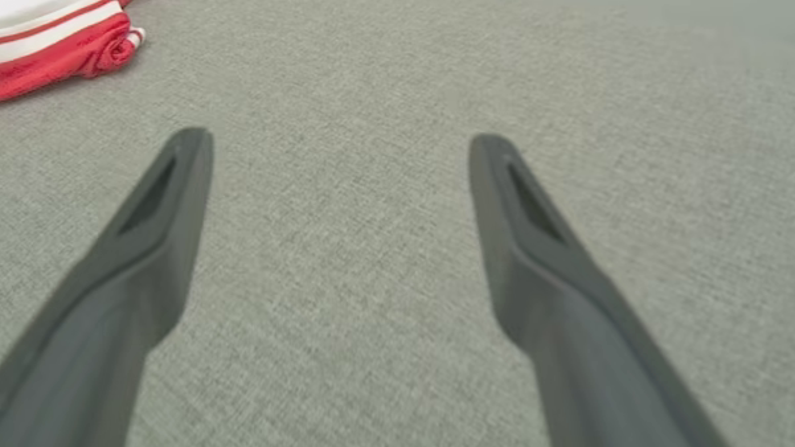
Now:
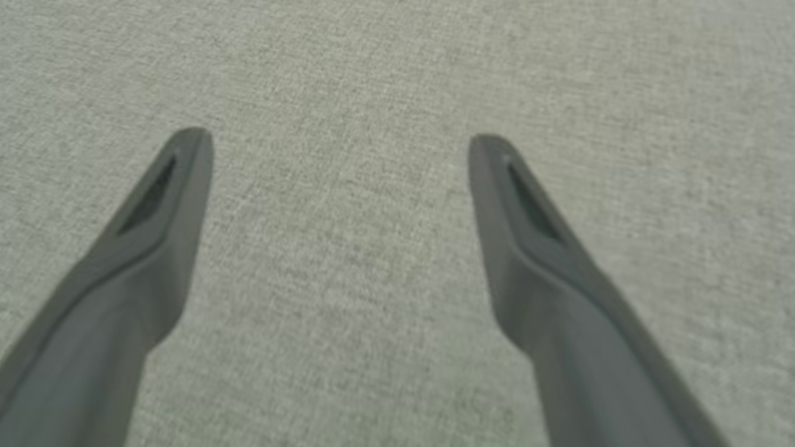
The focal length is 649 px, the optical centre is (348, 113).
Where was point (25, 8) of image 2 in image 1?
[461, 118]
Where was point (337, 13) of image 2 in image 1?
[793, 176]
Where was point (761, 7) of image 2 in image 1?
out of view
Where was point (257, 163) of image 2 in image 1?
[766, 334]
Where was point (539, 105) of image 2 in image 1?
out of view
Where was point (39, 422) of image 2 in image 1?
on the gripper
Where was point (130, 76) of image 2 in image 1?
[595, 210]
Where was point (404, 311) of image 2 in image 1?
out of view
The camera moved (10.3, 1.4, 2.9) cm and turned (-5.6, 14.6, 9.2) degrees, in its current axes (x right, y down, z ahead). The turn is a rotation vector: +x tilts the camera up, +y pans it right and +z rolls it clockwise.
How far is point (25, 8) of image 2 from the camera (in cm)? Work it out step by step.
Match in image 1: (461, 118)
Lens distortion: small
Corrected for the turn = (461, 118) rotated by (5.6, -14.6, -9.2) degrees = (289, 50)
Parallax in x = 289 − 25 = 264 px
Pixels from centre = 289 − 348 = -59 px
Depth = (focal length × move right − pixels from centre × move ahead) ÷ parallax = (649 × 10.3 − (-59) × 2.9) ÷ 264 = (6684.7 − (-171.1)) ÷ 264 = 6855.8 ÷ 264 = 26.0 cm
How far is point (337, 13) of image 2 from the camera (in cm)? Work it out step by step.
Match in image 1: (793, 176)
Lens distortion: small
Corrected for the turn = (793, 176) rotated by (5.6, -14.6, -9.2) degrees = (582, 58)
Parallax in x = 582 − 337 = 245 px
Pixels from centre = 582 − 348 = 234 px
Depth = (focal length × move right − pixels from centre × move ahead) ÷ parallax = (649 × 10.3 − 234 × 2.9) ÷ 245 = (6684.7 − 678.6) ÷ 245 = 6006.1 ÷ 245 = 24.5 cm
